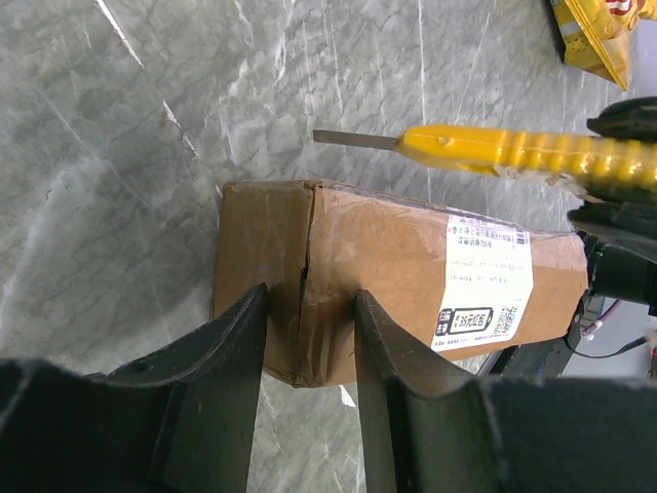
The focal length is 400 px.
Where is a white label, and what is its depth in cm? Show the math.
Pixel: (489, 277)
Edges: (478, 344), (494, 224)
Span in the image = √((494 − 478)² + (344 − 224)²) = 121 px
Actual span ≈ 6.1 cm
Distance from the camera = focal length × actual span ÷ span in the image = 400 × 6.1 ÷ 121 = 20.2 cm
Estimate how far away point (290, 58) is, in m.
0.20
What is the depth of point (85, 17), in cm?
14.3
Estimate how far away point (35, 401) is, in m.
0.04
